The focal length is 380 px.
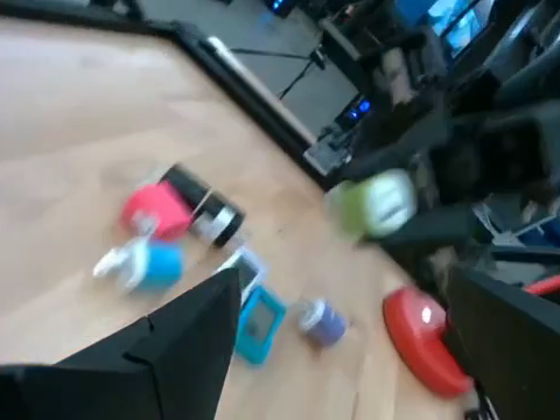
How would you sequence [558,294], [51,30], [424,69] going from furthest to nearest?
[558,294] → [51,30] → [424,69]

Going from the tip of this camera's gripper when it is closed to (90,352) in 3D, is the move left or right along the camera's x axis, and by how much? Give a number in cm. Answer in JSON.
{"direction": "left", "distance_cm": 4.9}

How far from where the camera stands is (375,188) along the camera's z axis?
195 millimetres

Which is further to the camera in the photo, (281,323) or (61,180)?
(281,323)

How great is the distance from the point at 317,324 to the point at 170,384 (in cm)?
28.7

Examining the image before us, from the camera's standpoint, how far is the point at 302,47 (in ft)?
16.951

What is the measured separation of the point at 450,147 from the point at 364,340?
243mm

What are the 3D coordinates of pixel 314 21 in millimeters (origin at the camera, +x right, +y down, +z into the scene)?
(540, -2909, 5822)

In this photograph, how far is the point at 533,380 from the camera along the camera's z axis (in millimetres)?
68

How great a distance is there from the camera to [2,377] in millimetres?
37

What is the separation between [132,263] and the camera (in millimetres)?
257

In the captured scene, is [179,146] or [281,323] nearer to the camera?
[281,323]

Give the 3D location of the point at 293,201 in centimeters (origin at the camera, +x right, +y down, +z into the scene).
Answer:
(1.9, -1.2, 51.3)

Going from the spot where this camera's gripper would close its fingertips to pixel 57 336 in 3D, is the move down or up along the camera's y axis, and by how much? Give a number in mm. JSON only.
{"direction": "down", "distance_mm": 51}

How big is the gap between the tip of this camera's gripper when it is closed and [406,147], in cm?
13.2

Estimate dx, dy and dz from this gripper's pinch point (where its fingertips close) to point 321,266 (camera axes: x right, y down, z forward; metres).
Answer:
(0.032, 0.047, 0.340)

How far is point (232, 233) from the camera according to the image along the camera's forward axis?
34.3 centimetres

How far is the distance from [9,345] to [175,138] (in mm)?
274

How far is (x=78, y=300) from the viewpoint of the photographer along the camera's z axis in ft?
0.791

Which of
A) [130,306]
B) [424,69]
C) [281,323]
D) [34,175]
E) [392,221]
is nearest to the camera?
[392,221]

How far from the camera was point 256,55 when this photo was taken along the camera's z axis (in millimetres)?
3720

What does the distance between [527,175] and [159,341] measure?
237mm

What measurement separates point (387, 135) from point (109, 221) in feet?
0.703

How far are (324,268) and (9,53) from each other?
0.373m

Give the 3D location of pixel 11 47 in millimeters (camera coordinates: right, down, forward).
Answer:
(-242, -147, 360)

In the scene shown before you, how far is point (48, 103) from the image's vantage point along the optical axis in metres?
0.341

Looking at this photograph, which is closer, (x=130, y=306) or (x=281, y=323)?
(x=130, y=306)
